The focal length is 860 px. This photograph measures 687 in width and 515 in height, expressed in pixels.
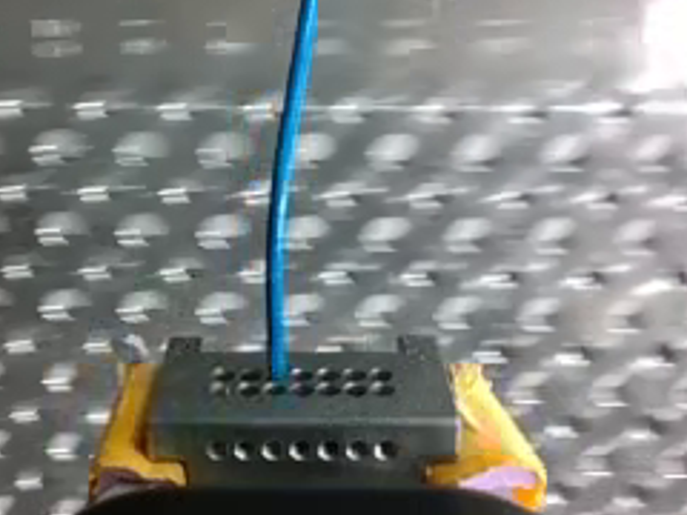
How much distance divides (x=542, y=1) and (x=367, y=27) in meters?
0.04

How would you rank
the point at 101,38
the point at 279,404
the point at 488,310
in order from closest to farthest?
the point at 279,404 < the point at 101,38 < the point at 488,310

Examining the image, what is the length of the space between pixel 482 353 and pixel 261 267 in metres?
0.06

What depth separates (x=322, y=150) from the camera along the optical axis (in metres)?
0.20

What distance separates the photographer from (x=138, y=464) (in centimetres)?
11.2

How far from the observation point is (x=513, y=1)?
19.3 centimetres

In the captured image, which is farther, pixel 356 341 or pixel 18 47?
pixel 356 341

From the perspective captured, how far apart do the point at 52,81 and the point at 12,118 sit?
0.01m

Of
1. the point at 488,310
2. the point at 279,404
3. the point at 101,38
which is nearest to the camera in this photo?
the point at 279,404

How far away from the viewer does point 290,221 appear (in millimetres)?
208

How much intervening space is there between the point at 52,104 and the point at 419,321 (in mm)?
103

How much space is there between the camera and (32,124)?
7.89 inches

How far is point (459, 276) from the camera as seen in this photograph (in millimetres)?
212

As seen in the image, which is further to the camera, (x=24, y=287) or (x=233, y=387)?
(x=24, y=287)

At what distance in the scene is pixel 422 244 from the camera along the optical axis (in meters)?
0.21

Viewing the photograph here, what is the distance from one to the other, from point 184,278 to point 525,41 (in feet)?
0.32

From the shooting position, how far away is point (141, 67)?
0.646ft

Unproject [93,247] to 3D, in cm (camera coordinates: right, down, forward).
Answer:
(-6.2, -0.2, 20.9)

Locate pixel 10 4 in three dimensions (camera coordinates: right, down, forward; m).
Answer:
(-0.076, -0.057, 0.193)

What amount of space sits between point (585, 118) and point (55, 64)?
0.12 meters

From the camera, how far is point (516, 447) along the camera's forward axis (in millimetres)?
118

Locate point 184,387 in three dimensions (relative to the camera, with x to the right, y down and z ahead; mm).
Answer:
(-22, 18, 118)
